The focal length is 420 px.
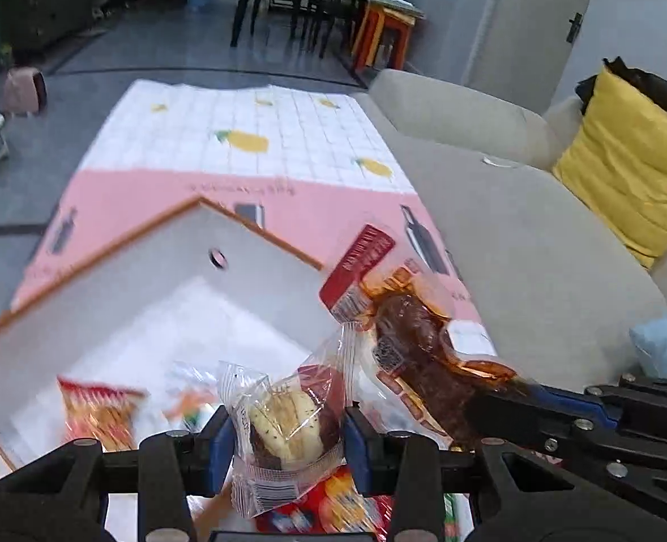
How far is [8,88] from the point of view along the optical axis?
140.0 centimetres

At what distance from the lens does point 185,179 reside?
627 millimetres

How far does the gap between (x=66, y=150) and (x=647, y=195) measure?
6.148 ft

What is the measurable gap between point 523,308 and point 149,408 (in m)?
0.53

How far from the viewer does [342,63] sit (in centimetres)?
296.3

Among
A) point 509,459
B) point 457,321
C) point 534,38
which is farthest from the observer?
point 534,38

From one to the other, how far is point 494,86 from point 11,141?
2727mm

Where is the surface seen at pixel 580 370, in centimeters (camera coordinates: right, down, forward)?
(37.0, 13.4, 53.8)

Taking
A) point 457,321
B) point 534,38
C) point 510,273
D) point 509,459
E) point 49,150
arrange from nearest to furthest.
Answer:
point 509,459
point 457,321
point 510,273
point 49,150
point 534,38

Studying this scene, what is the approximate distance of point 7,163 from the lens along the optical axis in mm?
1222

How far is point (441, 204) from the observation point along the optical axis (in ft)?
2.50

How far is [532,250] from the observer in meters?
0.73

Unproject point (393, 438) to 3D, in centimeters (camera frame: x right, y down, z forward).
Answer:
(1.7, 4.4, 10.5)

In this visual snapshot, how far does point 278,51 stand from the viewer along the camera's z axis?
290.6 cm

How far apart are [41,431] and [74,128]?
64.94 inches

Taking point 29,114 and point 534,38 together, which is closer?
point 29,114

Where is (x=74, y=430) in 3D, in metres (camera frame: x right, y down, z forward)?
(-0.199, 0.120, 0.265)

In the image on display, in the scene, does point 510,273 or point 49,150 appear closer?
point 510,273

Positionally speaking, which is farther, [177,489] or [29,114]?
[29,114]

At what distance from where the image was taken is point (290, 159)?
73.7 centimetres

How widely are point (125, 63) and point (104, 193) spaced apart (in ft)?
7.46

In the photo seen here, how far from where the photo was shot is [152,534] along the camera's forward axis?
5.5 cm

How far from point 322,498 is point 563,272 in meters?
0.62
